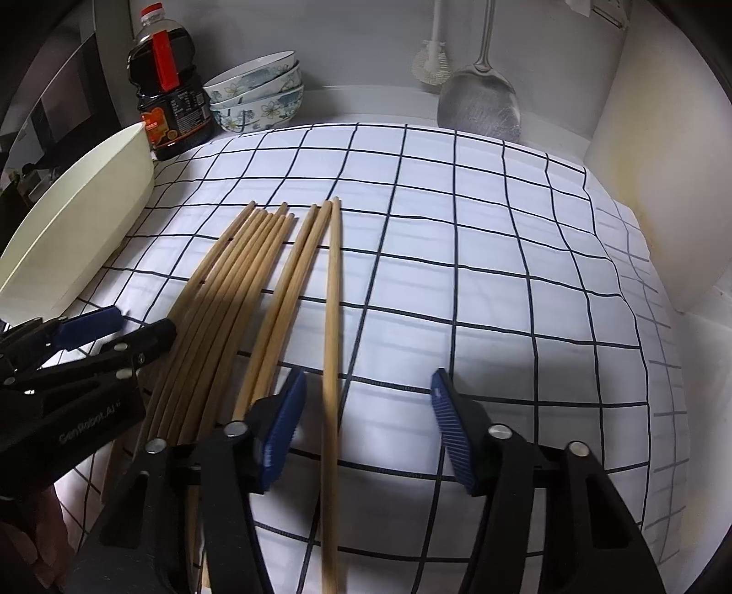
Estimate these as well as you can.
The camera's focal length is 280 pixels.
I want the one farther from the camera, the surface at (x=374, y=491) or the surface at (x=324, y=361). Reply in plain English.
The surface at (x=324, y=361).
As seen in the photo, which lies farther from the camera: the surface at (x=410, y=538) or the surface at (x=289, y=167)? Reply in plain English.
The surface at (x=289, y=167) sits farther back.
Out of the surface at (x=361, y=490) and the surface at (x=484, y=117), which one is the farther away? Reply in plain English.
The surface at (x=484, y=117) is the more distant one.
Depth to the surface at (x=580, y=432), please. Report lengths in m. Roughly is fine. Reply in plain English.
Around 0.11 m.
Find the real distance, not the image one, between the surface at (x=324, y=361) and the surface at (x=484, y=117). Report lengths in m. Roughly is fine. Reply in plain English.
Straight line: 0.28 m.
If you measured straight from the surface at (x=374, y=491) to the surface at (x=410, y=538) with a ruler, what would you get in m? Roughly is fine. Reply in plain English.
Somewhere around 0.03 m.
